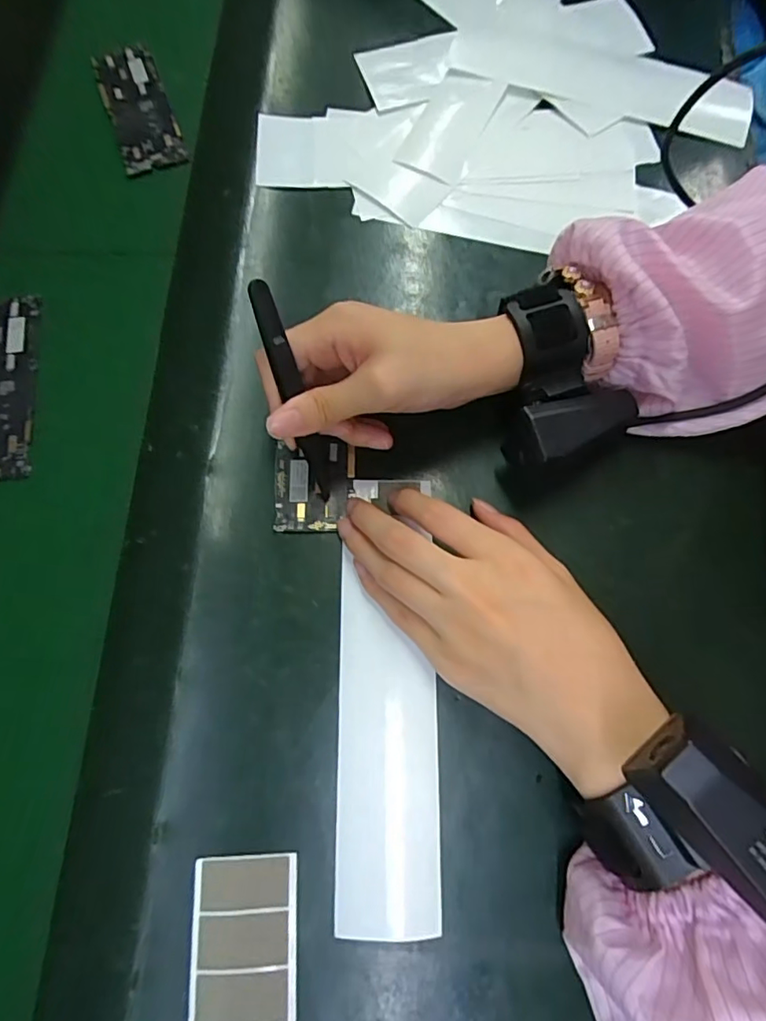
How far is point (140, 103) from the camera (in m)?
0.39
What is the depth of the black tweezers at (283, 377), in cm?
27.1
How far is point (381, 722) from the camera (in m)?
0.27
